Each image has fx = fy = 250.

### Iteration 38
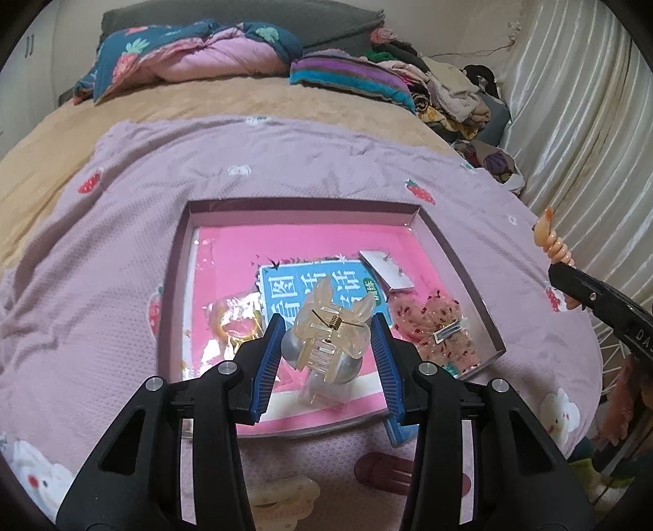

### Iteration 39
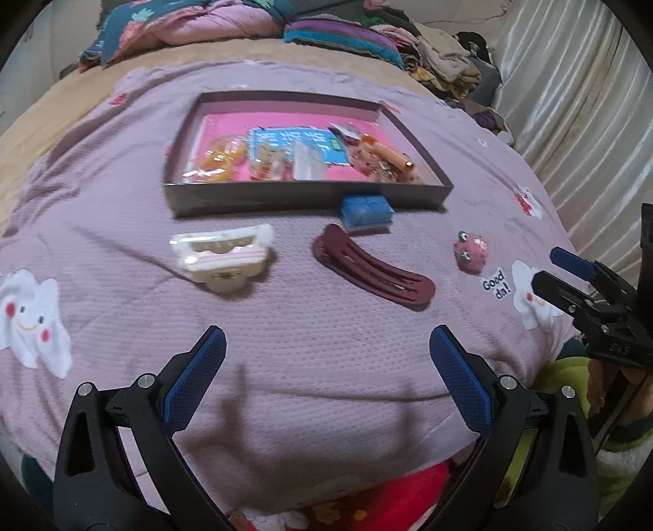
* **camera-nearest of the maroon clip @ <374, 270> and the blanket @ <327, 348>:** blanket
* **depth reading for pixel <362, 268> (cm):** 20
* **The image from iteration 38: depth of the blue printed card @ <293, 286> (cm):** 24
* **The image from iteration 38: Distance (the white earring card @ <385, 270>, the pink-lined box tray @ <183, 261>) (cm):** 21
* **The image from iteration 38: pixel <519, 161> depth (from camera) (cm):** 130
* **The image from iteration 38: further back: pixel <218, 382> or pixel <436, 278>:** pixel <436, 278>
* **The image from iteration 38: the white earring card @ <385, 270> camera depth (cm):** 26
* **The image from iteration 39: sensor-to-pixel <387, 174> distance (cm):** 27
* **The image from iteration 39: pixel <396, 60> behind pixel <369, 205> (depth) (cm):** 73
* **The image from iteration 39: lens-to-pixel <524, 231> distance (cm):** 32
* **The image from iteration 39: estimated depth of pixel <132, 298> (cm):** 15
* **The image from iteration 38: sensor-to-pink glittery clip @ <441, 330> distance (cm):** 21
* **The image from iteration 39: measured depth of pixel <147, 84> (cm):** 31
